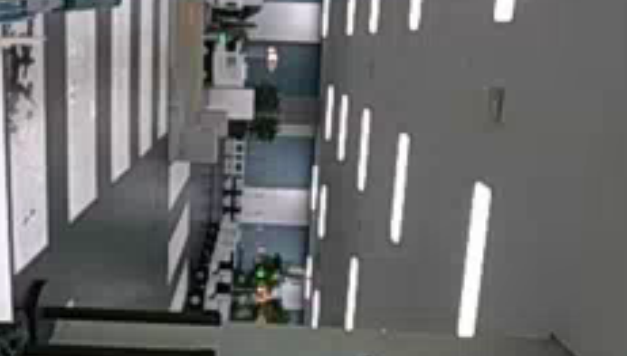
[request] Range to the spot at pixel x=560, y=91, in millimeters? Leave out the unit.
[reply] 3425
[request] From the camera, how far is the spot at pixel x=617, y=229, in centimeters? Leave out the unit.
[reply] 287.7
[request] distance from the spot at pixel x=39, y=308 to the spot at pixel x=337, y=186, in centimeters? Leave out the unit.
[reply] 675.4
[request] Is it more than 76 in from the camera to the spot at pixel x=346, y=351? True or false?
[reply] True
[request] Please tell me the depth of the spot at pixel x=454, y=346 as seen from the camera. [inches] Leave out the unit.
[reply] 126.1
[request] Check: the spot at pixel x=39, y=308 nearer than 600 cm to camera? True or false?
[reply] True
